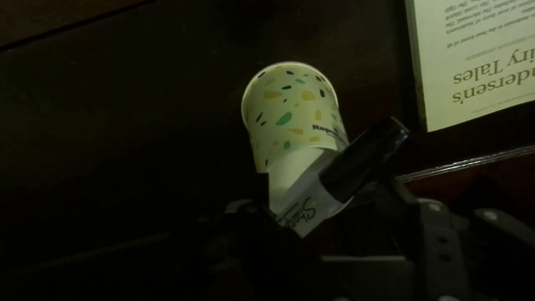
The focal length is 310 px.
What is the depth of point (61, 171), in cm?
30.1
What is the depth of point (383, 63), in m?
0.26
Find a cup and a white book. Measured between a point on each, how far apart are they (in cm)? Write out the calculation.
Cup: at (290, 114), depth ≈ 20.1 cm
White book: at (472, 34), depth ≈ 22.9 cm
Difference in the image plane ≈ 15.1 cm
Depth difference = 22.9 − 20.1 = 2.8 cm
Straight-line distance = √(difference in the image plane² + depth difference²) = √(15.1² + 2.8²) = 15.4 cm
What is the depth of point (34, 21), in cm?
23.0
